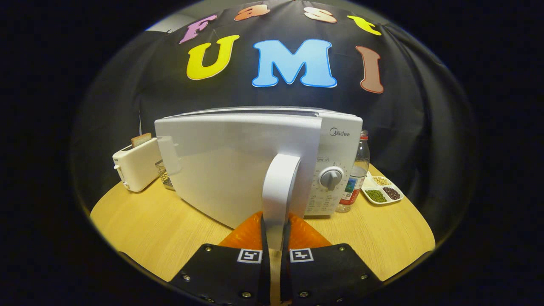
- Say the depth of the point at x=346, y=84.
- About 443 millimeters.
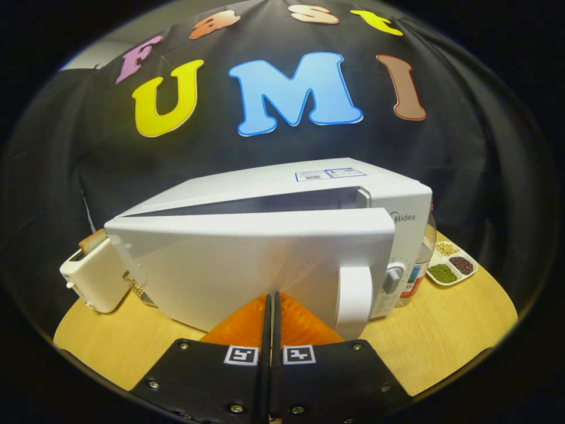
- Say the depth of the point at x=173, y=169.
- About 551 millimeters.
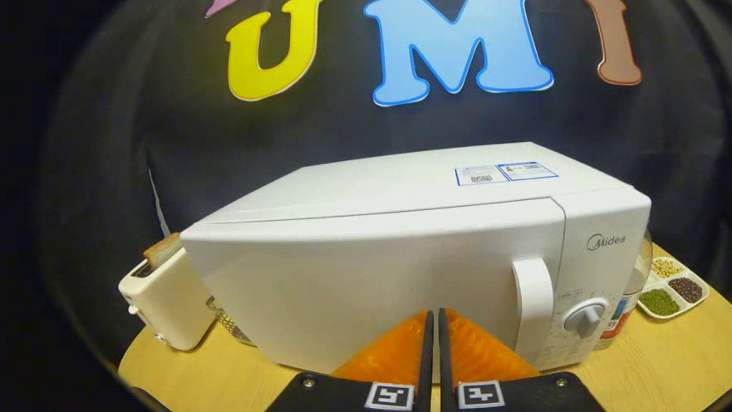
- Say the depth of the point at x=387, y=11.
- About 425 millimeters.
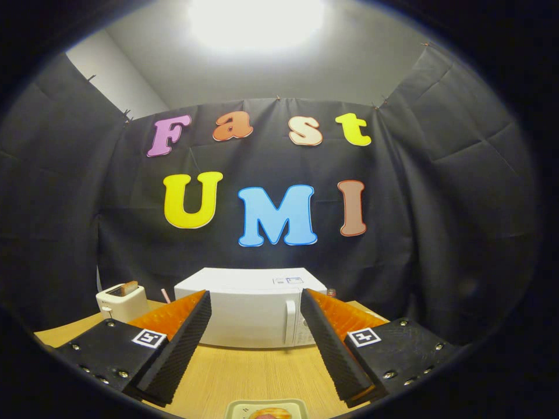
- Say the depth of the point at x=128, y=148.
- About 857 millimeters.
